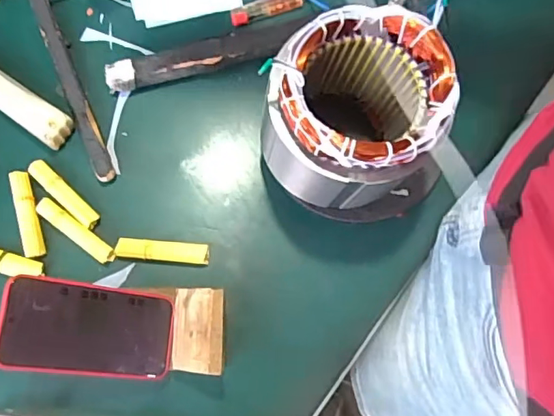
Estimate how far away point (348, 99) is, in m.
0.430
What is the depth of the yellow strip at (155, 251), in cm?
56.2
